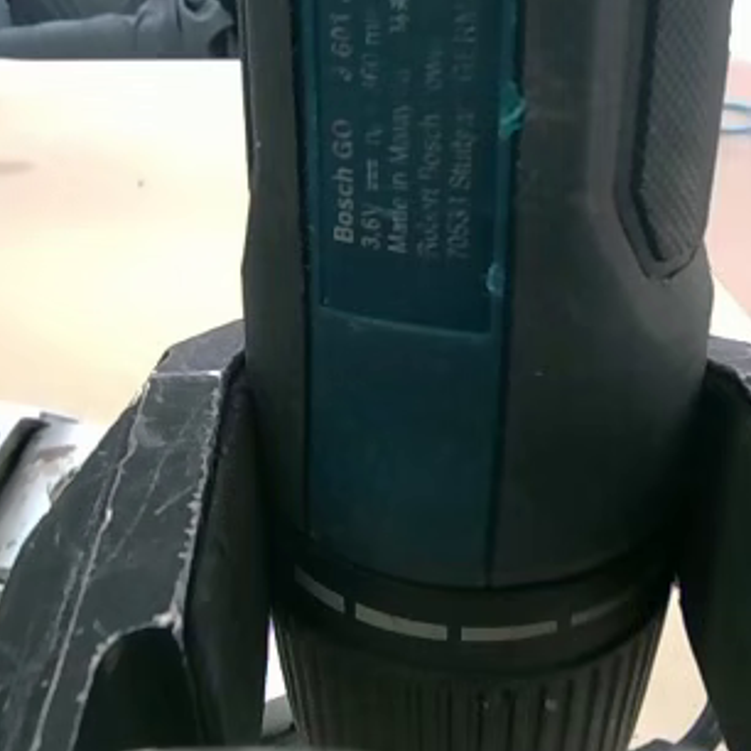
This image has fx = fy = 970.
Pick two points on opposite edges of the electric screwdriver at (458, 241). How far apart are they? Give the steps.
Real size ≈ 3.2 cm
Endpoints: (249, 241), (700, 241)
Size in the image = 700 − 249 = 451 px
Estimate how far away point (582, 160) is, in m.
0.061
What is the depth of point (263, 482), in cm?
8.0
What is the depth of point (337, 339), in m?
0.069
